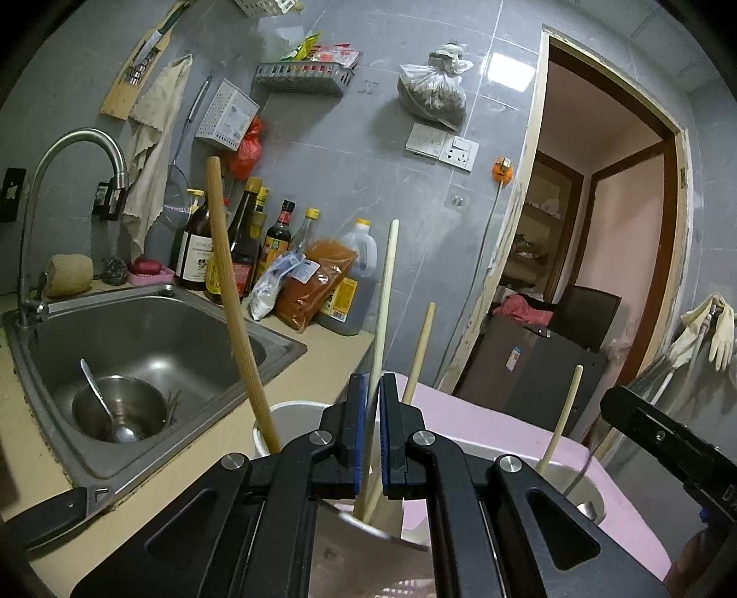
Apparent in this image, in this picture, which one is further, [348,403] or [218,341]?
[218,341]

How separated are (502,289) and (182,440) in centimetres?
193.5

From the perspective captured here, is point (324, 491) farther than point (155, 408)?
No

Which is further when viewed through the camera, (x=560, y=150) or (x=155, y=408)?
(x=560, y=150)

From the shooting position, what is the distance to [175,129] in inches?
16.23

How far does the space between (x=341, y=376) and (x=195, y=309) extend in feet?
1.020

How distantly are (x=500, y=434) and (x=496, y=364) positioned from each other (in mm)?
958

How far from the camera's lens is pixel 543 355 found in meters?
0.988

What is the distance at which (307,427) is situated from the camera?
0.134 metres

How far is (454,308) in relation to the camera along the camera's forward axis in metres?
0.673

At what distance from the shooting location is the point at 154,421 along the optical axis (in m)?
0.319

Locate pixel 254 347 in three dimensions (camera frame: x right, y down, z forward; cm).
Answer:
(-19.0, 6.1, 43.7)

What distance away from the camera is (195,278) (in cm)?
53.0

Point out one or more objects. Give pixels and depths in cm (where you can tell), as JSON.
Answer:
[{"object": "thin wooden chopstick", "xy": [385, 294]}, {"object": "white utensil holder", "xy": [294, 418], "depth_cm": 12.8}, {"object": "doorway", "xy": [613, 258]}, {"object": "faucet", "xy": [79, 135]}, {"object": "steel sink", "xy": [151, 340], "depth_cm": 43.7}, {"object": "thick wooden handle", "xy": [230, 294], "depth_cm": 8.2}]

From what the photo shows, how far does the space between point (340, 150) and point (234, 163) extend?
0.281 m

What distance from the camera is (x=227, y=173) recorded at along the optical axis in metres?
0.626

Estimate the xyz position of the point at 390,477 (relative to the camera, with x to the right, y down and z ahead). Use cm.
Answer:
(0.5, 4.5, 6.6)

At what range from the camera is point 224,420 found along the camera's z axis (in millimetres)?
240
